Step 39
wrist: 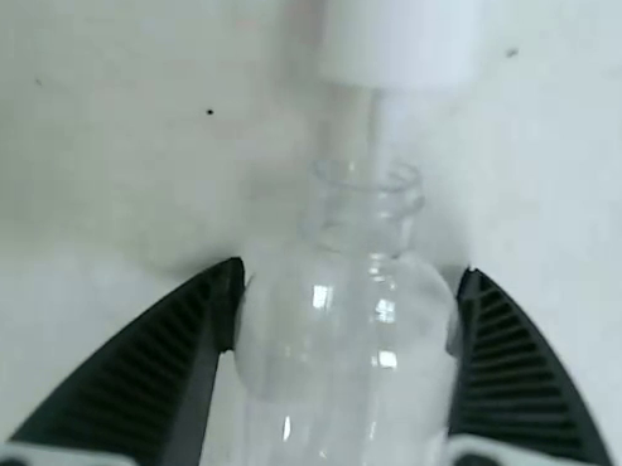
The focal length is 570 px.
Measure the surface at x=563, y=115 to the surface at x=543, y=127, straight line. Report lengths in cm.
0.4
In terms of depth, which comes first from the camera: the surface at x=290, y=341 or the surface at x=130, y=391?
surface at x=130, y=391
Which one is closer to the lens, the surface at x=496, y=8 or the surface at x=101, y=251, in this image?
surface at x=496, y=8
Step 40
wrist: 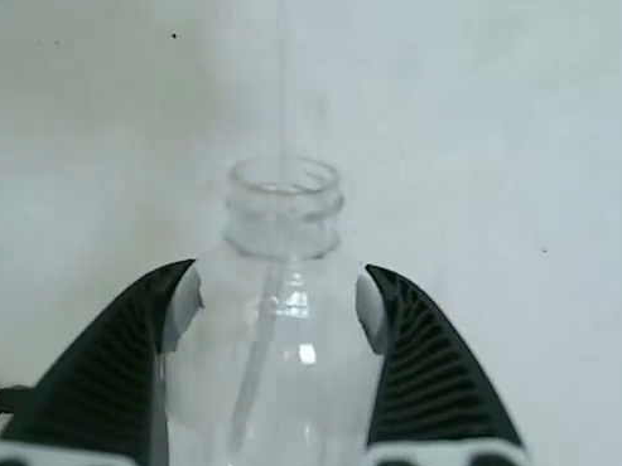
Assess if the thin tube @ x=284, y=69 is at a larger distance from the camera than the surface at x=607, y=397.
no
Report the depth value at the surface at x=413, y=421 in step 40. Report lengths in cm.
8.8
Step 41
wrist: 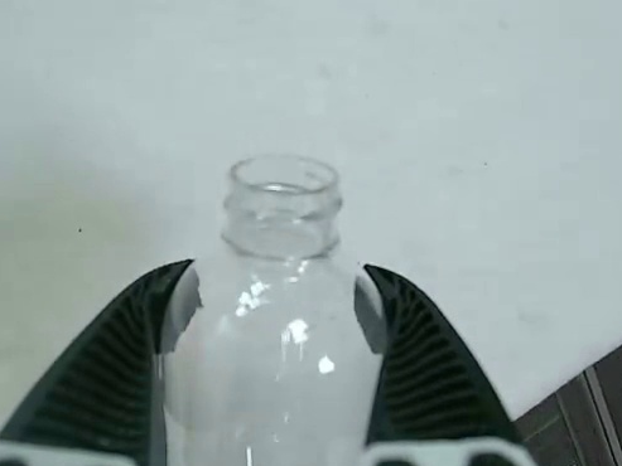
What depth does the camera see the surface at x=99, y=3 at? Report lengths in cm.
16.2
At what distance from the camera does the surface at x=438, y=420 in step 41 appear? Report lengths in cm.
8.8
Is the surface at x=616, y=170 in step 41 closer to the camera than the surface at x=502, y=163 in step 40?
no
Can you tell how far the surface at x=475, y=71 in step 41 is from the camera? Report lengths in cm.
20.3
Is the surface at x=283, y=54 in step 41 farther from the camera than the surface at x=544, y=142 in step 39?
yes
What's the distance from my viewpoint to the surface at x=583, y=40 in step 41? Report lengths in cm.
21.6
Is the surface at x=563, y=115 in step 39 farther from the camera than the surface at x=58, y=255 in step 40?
no
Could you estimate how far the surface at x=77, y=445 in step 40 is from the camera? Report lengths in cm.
8.0
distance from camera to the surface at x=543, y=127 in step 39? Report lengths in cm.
12.0
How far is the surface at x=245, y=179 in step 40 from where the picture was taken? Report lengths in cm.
16.6
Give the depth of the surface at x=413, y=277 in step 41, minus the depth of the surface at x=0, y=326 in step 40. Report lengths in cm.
2.7
